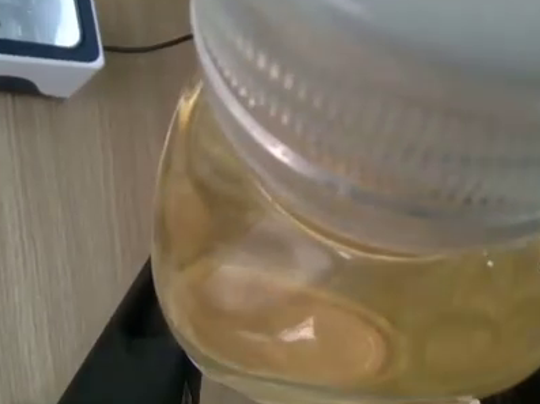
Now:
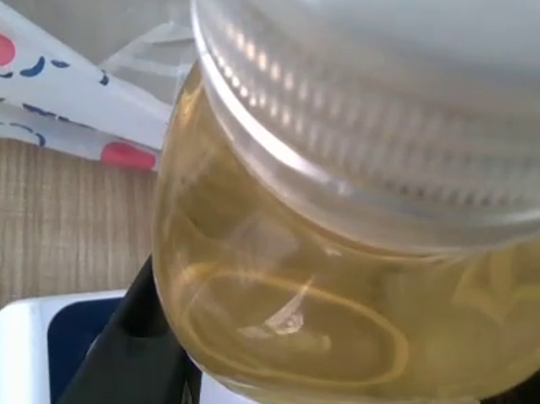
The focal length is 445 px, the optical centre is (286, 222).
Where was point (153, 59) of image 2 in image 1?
out of view
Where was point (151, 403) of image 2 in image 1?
on the gripper
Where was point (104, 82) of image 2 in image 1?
out of view
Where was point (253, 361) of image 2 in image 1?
moved
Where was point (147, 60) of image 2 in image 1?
out of view
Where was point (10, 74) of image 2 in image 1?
out of view
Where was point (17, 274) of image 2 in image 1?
out of view
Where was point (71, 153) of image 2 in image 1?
out of view
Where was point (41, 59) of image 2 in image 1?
out of view
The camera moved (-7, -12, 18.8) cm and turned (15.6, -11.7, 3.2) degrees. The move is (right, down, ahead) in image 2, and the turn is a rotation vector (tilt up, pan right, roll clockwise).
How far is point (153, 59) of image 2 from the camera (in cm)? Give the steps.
Match in image 1: out of view, so can't triangulate
Depth by eye ≈ 28.8 cm
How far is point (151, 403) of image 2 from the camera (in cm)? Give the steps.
Match in image 1: it moves with the camera, so can't triangulate
Depth by eye ≈ 7.0 cm
